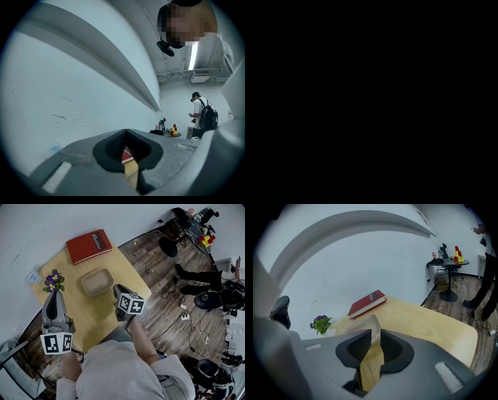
How far into the scene is the spot at pixel (408, 257), counting from the camera (centimetres)? A rough figure will do. -> 57 cm.
Depth to the spot at pixel (346, 311), please. (in centimetres) A rough figure will do. -> 45 cm.
Depth reading at the spot at pixel (376, 265) (centimetres)? A rough figure will do. -> 46 cm.
Is the spot at pixel (418, 258) farther from the camera than the spot at pixel (383, 252), or is it the other way around? -> The spot at pixel (418, 258).
Say the depth of the spot at pixel (360, 307). (in centimetres) A rough figure will do. -> 33 cm.
What's the depth to the spot at pixel (368, 288) (centimetres)? A rough figure will do. -> 48 cm.
what's the real distance the spot at pixel (376, 265) to the spot at pixel (418, 258)
(in centimetres) A rough figure will do. -> 75 cm.
The spot at pixel (408, 257) is how far from the spot at pixel (368, 288) (centimetres)? A rough figure will do. -> 66 cm.
